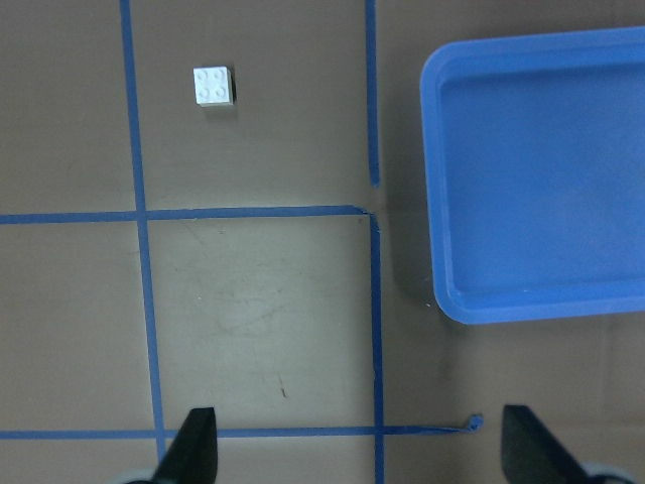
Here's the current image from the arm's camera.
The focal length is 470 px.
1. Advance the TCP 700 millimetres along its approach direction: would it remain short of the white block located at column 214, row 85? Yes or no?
No.
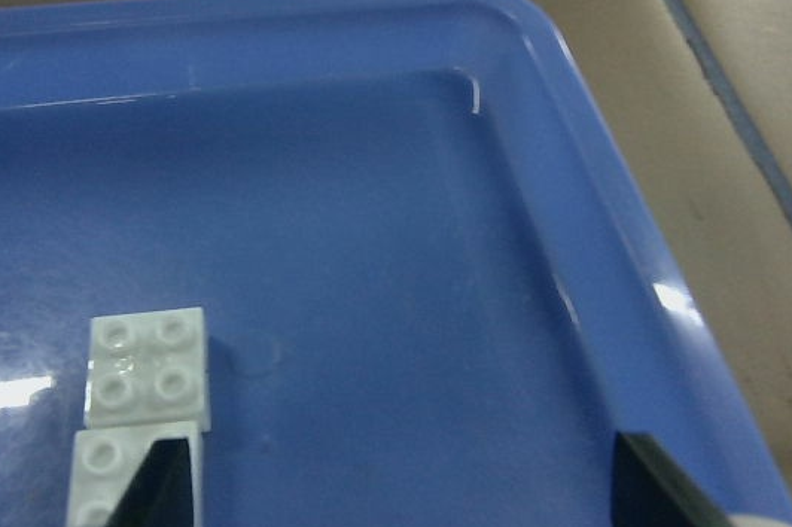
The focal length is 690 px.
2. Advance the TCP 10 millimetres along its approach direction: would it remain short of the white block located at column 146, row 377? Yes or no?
Yes.
